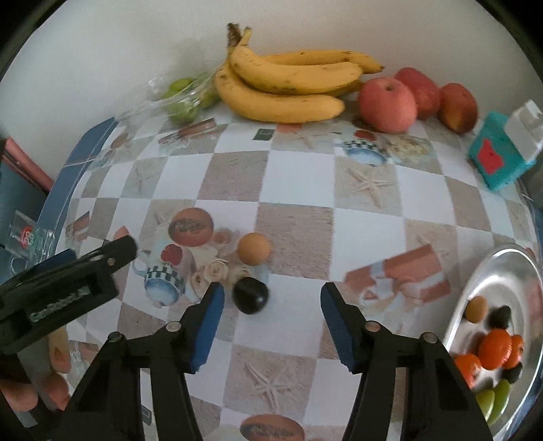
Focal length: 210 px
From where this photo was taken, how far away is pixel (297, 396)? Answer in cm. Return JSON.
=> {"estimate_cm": 12}
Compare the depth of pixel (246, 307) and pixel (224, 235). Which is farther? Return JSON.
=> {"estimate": "pixel (224, 235)"}
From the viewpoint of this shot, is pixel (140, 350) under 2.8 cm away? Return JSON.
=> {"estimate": false}
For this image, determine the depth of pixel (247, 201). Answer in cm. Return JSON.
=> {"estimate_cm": 19}
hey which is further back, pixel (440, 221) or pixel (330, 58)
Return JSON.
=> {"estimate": "pixel (330, 58)"}
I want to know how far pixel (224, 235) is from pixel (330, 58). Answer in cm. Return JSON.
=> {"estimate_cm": 25}
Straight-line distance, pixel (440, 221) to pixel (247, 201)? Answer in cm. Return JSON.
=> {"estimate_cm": 19}
